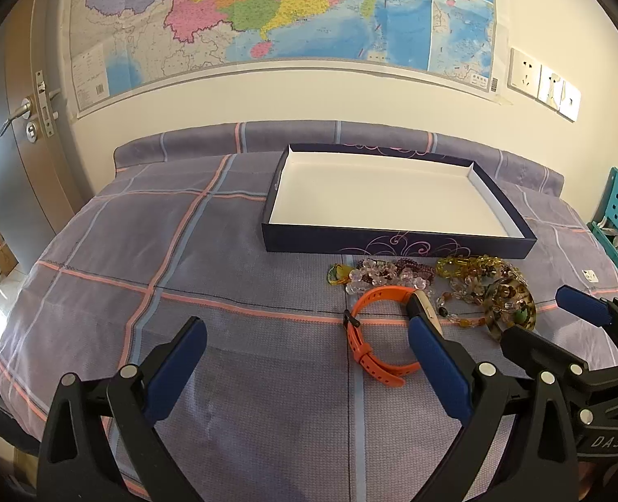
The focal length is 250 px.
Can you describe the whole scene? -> A table or similar surface is draped in a greyish-purple plaid cloth, with a shallow open box, beaded jewelry and an orange-strapped watch on it. Black gripper parts with blue pads come in from the bottom and right. Behind are a pale wall with a map and white sockets, and a door on the left.
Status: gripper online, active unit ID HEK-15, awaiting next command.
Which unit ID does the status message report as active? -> HEK-15
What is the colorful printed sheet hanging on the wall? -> A map
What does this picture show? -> Robot gripper jaws reach over a cloth-covered surface holding a watch, some beaded jewelry and an open box.
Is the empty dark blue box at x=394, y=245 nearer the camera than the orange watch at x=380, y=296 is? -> no
